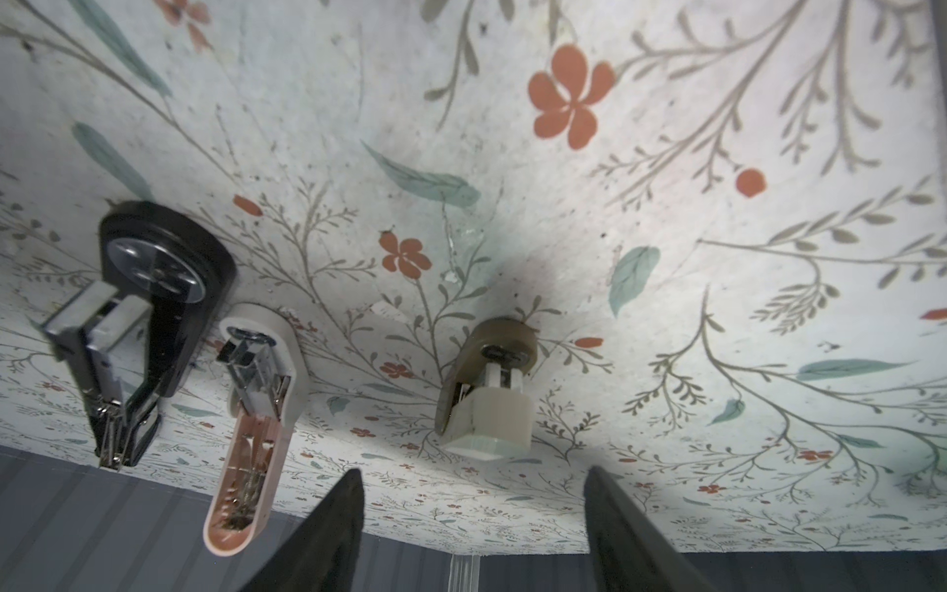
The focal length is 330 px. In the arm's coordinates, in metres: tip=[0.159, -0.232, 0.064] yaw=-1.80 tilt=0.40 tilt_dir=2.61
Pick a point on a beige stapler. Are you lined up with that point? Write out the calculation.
Beige stapler: pixel (487, 390)
Going straight down, the gripper lands at: (479, 411)
Offset right in the picture ≈ 0.002 m
Offset up in the picture ≈ 0.000 m
Picture right, in the arm's axes = (cos(yaw), sin(yaw)) = (cos(-1.80), sin(-1.80)) = (-0.227, -0.974)
Picture up, in the arm's axes = (-sin(yaw), cos(yaw)) = (0.974, -0.227)
Move = offset right × picture right + offset up × picture up = 0.002 × (-0.227, -0.974) + 0.000 × (0.974, -0.227) = (0.000, -0.002) m
Goal = tip + move = (0.159, -0.232) + (0.000, -0.002) = (0.159, -0.234) m
Distance to move = √(0.000² + (-0.002)²) = 0.002 m
Lined up (within 0.02 m)? 0.002 < 0.02, so yes
